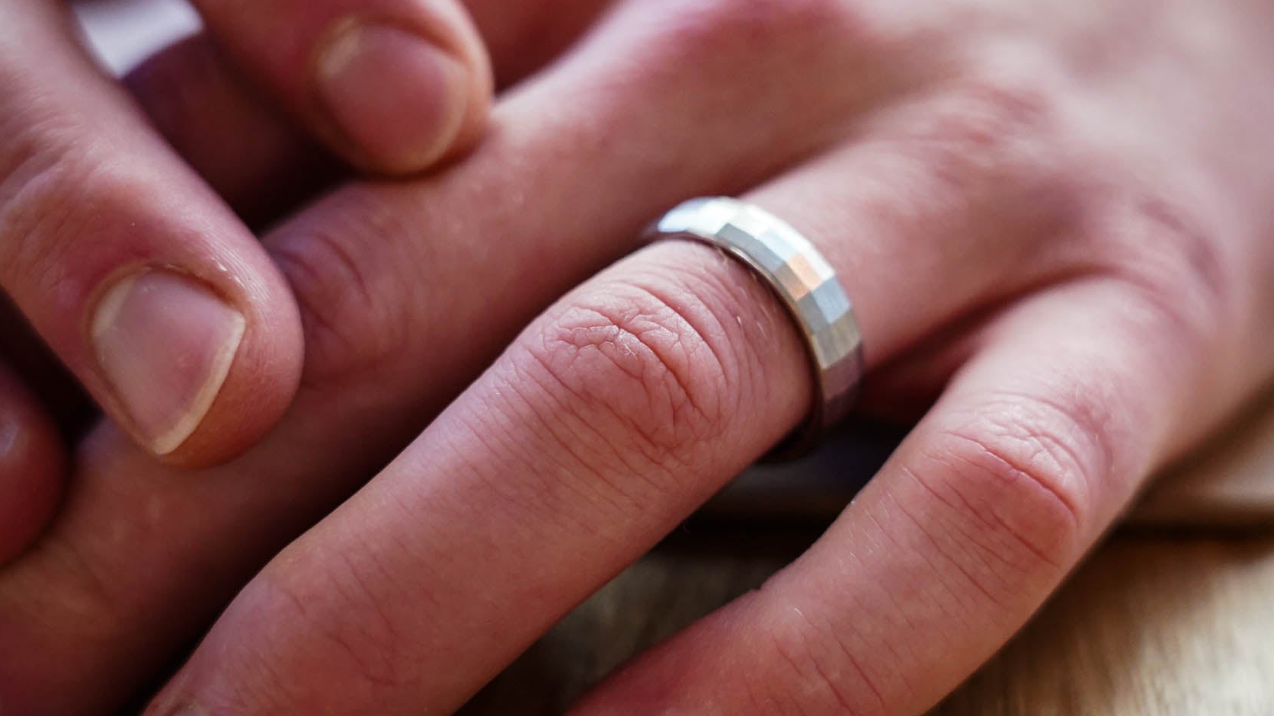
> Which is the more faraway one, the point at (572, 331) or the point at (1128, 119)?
The point at (1128, 119) is farther.
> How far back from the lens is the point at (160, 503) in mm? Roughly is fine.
Close to 164 millimeters.
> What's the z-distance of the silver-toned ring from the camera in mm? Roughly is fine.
It's roughly 171 millimeters from the lens.
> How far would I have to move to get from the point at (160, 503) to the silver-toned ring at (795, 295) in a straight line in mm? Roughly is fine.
They're about 53 millimeters apart.
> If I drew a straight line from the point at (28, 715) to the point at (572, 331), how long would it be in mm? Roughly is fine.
Best guess: 50 millimeters.
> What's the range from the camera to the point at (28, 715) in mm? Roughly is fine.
158 millimeters.
